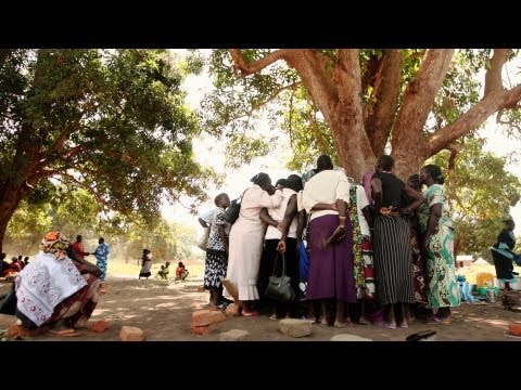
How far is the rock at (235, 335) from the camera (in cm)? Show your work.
Endpoints: (219, 335), (248, 334)
Real size ≈ 28.5 cm
Size in the image = √((248 − 219)² + (335 − 334)²) = 29 px
Focal length ≈ 400 px
Depth = focal length × real size / size in the image = 400 × 28.5 / 29 = 393.1 cm
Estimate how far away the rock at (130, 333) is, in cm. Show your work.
Endpoints: (119, 334), (145, 334)
Real size ≈ 26.2 cm
Size in the image = 145 − 119 = 26 px
Depth = focal length × real size / size in the image = 400 × 26.2 / 26 = 403.1 cm
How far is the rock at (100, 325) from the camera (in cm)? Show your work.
Endpoints: (89, 326), (108, 326)
Real size ≈ 22.3 cm
Size in the image = 108 − 89 = 19 px
Depth = focal length × real size / size in the image = 400 × 22.3 / 19 = 469.5 cm
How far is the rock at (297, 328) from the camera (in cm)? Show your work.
Endpoints: (278, 327), (312, 329)
Real size ≈ 34.8 cm
Size in the image = √((312 − 278)² + (329 − 327)²) = 34 px
Depth = focal length × real size / size in the image = 400 × 34.8 / 34 = 409.4 cm
